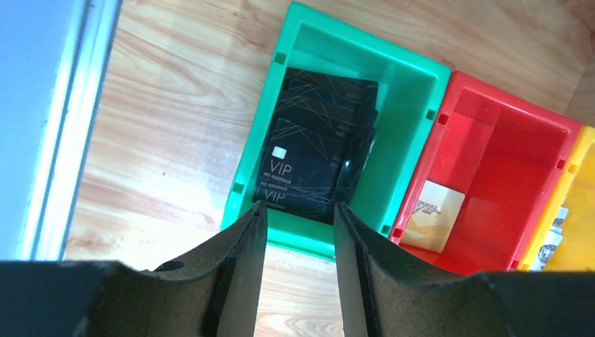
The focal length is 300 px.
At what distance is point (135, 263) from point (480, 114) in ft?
1.13

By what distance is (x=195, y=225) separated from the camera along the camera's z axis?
28.4cm

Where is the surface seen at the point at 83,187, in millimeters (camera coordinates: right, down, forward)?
(-192, 14, 263)

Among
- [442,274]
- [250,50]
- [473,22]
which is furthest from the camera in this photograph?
[473,22]

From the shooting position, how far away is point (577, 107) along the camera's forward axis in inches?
12.02

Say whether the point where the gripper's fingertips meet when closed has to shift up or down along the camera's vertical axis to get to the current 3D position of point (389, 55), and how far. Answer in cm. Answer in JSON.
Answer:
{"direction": "up", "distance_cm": 9.4}

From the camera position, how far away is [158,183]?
0.891 feet

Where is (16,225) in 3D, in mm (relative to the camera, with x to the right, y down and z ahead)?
(-252, 48, 264)

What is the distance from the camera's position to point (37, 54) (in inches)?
9.17

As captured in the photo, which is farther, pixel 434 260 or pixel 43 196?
pixel 434 260

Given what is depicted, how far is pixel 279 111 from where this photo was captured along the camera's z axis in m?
0.26

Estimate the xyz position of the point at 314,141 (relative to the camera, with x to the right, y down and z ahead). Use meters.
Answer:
(0.010, -0.027, 0.273)

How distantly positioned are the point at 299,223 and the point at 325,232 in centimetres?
2.6

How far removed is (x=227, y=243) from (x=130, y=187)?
22.1cm

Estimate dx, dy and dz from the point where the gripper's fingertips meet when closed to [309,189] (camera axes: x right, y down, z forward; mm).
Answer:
(8, -1, 133)

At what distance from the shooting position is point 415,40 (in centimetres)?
27.8

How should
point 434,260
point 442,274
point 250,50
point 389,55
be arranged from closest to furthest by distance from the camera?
1. point 442,274
2. point 389,55
3. point 250,50
4. point 434,260

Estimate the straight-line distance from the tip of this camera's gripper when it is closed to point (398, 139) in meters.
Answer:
0.12

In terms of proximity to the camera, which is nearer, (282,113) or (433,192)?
(282,113)

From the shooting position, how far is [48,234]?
0.876ft

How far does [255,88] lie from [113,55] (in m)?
0.12

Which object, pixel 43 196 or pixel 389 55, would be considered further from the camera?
pixel 43 196

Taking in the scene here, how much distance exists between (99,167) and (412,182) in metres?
0.26

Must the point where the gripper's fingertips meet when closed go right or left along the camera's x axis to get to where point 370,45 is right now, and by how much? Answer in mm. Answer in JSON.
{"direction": "right", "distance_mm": 45}

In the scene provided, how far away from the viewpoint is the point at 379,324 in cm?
6.4

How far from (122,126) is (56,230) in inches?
4.45

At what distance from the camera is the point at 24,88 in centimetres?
23.2
